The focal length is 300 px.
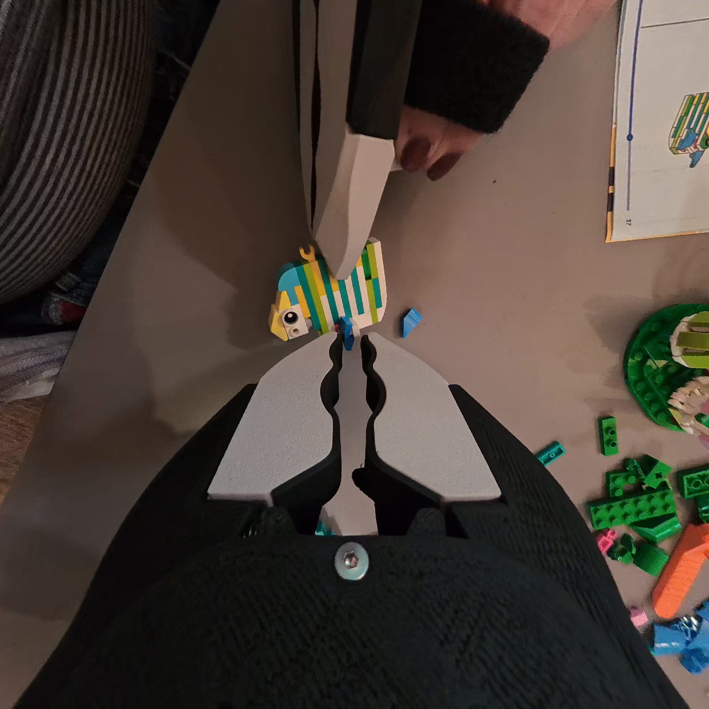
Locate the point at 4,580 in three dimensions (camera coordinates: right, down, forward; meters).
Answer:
(-0.222, 0.143, 0.189)

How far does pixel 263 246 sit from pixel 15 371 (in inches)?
5.51

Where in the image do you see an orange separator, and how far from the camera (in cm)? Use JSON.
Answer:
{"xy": [682, 571], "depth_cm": 19.4}

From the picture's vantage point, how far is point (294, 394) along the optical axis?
91 mm

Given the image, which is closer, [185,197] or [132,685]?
[132,685]

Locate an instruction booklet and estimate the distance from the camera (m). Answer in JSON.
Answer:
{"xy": [660, 134], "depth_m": 0.153}

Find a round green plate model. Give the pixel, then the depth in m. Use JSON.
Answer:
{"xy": [652, 364], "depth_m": 0.168}

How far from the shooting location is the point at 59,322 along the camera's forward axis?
0.222 m

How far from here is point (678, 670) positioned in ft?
0.707

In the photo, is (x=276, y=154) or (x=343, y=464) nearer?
(x=276, y=154)

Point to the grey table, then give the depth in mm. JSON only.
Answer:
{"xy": [499, 268], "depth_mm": 163}

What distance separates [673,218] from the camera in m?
0.160

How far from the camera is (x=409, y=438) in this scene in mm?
77

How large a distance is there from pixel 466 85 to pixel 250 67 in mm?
119

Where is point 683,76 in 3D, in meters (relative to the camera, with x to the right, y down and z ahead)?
(0.164, -0.138, 0.148)

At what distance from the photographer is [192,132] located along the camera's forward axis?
14.7 centimetres

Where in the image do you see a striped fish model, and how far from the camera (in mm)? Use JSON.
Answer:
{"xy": [338, 295], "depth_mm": 138}

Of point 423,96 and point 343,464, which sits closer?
point 423,96

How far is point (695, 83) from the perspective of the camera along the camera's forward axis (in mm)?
148

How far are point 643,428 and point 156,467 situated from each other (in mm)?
296

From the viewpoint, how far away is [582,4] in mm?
84
